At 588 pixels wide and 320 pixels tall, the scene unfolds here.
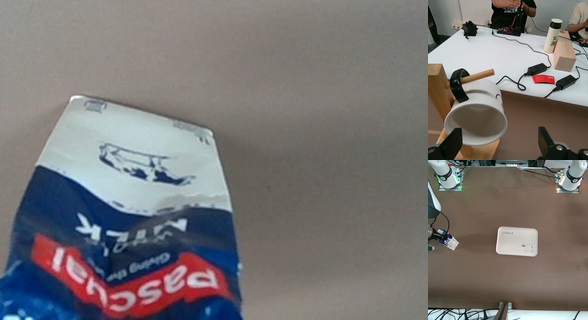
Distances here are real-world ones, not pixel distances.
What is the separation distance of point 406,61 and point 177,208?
16.6 centimetres

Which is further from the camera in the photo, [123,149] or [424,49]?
[424,49]

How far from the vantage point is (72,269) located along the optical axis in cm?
14.0

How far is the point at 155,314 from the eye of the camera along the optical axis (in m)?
0.136

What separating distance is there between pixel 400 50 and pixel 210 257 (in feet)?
0.619

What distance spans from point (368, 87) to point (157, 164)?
130 millimetres

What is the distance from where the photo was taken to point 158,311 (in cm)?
13.7

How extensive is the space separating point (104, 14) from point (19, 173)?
94mm

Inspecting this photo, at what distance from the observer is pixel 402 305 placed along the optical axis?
1.129ft

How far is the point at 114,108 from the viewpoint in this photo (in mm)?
274

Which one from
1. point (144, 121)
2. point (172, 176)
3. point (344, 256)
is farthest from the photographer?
point (344, 256)

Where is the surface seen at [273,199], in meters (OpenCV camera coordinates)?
(0.033, 0.022, 0.315)

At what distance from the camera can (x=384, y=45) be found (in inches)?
11.56

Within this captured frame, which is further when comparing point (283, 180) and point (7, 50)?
point (283, 180)

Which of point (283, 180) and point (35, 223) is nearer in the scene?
point (35, 223)

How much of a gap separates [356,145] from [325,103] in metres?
0.030

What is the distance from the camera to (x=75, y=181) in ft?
0.634

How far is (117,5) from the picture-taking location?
0.276 meters

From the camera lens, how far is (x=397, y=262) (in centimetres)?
33.5

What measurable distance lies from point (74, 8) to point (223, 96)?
86 millimetres

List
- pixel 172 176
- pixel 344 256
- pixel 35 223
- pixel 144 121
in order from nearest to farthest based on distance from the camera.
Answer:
pixel 35 223 → pixel 172 176 → pixel 144 121 → pixel 344 256

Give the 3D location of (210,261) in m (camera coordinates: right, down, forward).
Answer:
(-0.001, 0.027, 0.153)

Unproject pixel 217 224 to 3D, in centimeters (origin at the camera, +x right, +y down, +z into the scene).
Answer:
(0.1, 2.1, 18.6)
